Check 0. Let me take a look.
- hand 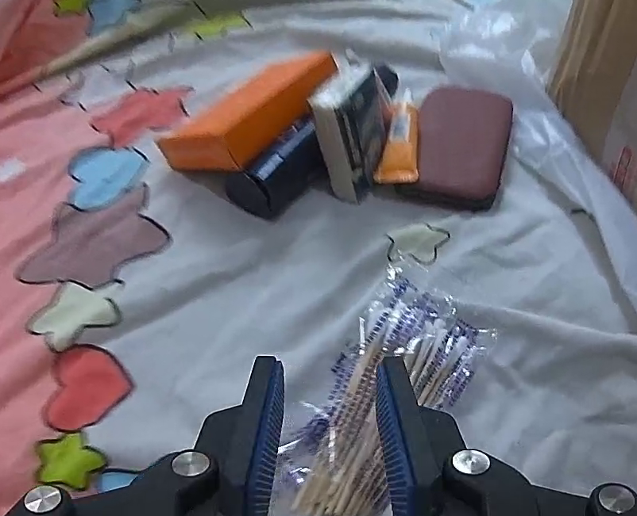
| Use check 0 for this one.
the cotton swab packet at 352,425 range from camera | 180 mm |
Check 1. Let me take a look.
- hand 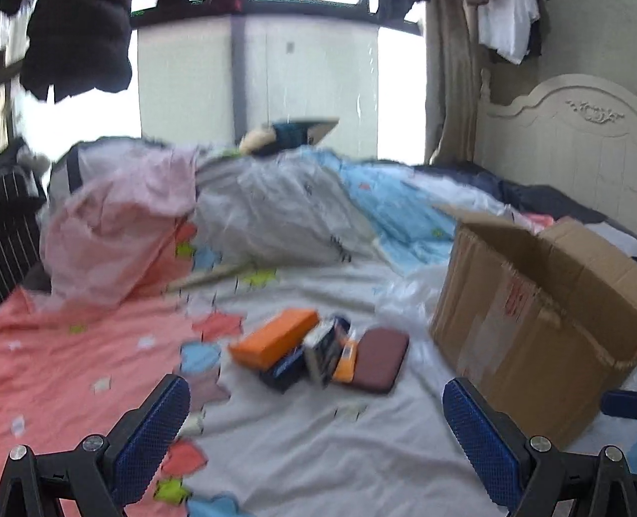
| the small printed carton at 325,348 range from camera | 320 mm |
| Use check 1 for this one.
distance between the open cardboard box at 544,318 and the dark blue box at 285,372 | 261 mm |
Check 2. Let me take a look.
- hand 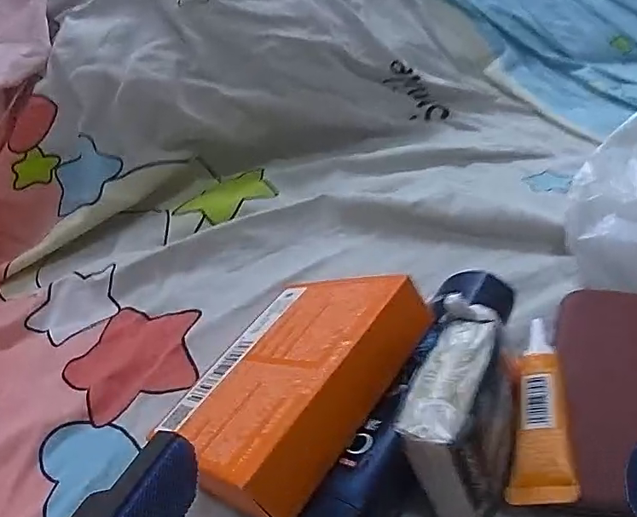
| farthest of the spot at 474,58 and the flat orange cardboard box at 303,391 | The spot at 474,58 |
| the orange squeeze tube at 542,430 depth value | 160 mm |
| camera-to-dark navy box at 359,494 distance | 149 mm |
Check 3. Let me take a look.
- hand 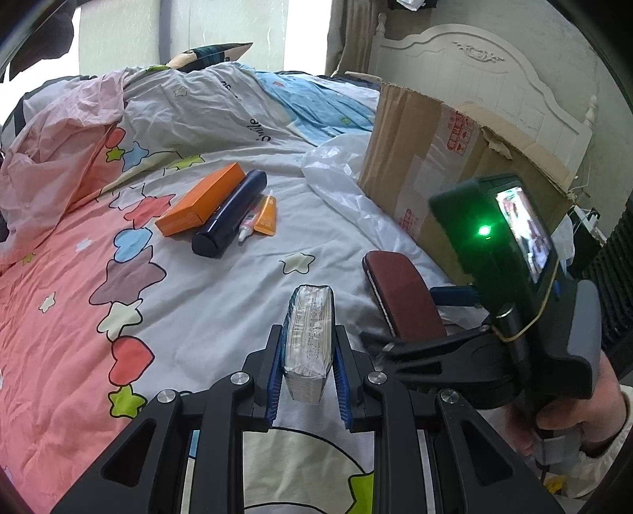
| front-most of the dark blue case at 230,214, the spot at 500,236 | The spot at 500,236 |
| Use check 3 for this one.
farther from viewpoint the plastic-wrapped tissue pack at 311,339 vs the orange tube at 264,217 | The orange tube |
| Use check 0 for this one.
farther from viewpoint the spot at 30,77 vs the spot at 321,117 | The spot at 30,77 |
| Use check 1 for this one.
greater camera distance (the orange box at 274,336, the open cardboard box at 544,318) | The orange box |
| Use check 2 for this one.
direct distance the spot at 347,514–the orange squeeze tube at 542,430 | 72 mm |
